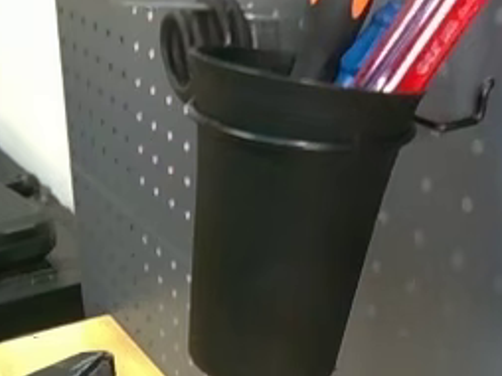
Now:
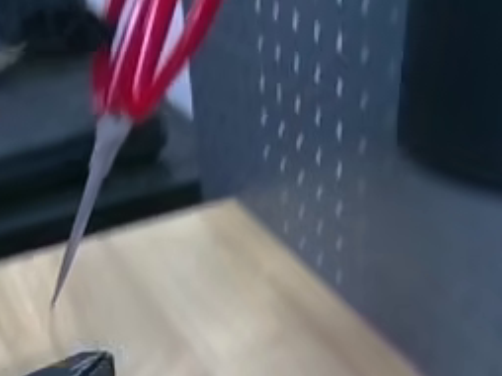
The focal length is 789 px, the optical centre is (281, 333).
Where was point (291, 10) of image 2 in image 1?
[155, 184]
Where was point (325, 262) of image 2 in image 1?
out of view
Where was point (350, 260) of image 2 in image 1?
out of view
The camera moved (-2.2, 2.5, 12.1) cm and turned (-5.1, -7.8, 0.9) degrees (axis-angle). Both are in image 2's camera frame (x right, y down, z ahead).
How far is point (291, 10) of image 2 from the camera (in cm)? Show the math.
Same point in image 1: (155, 184)
Lens distortion: small
With the camera's turn undone = (155, 184) rotated by (5.1, 7.8, -0.9) degrees = (259, 113)
Shift in y = 113 - 10 = 103 px
Pixels from centre = 113 - 333 = -220 px
Depth = (focal length * move down - pixels from centre * move ahead) / shift = (789 * 2.5 - (-220) * 12.1) / 103 = (1972.5 - (-2662)) / 103 = 4634.5 / 103 = 45.0 cm
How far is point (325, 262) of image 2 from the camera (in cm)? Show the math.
Same point in image 1: out of view, so can't triangulate
Estimated depth: about 50.4 cm
